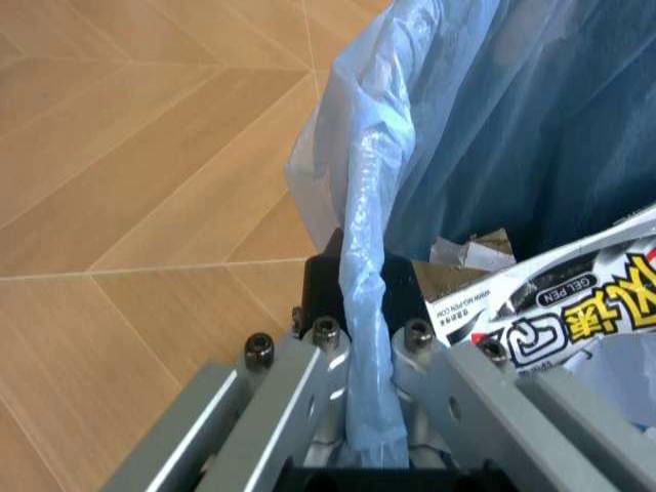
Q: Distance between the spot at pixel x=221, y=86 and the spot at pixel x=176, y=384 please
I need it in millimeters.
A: approximately 489 mm
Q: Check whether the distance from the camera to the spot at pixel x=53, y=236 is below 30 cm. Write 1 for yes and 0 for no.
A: 0
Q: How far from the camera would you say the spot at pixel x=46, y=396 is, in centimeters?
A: approximately 42.1 cm
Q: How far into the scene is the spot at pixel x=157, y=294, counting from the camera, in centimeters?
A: approximately 50.1 cm
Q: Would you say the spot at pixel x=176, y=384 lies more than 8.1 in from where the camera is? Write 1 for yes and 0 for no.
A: 1
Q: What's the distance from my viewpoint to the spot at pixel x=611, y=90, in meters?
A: approximately 0.172 m
